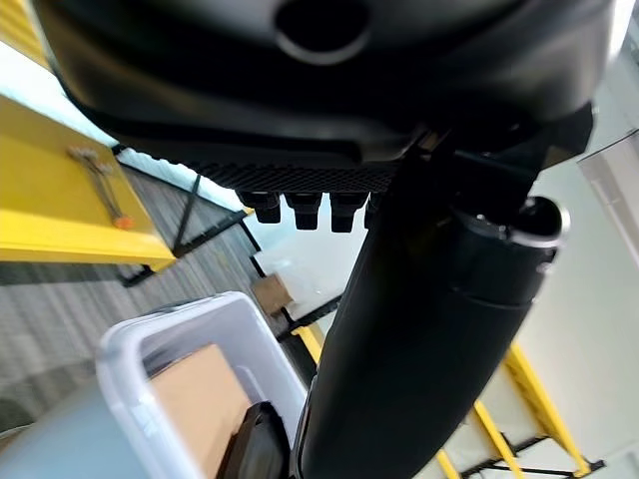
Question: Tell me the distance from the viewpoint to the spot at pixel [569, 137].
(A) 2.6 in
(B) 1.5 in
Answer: A

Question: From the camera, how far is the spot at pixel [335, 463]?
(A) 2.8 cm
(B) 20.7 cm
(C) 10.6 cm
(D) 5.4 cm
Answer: C

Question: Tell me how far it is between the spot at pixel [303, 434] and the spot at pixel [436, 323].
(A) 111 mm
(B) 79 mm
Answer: B

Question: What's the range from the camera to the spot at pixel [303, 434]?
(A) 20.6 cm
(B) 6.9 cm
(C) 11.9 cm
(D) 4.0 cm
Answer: C

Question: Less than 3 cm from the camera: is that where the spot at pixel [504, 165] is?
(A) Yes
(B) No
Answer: B

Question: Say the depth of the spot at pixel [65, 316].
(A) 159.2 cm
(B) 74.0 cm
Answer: B

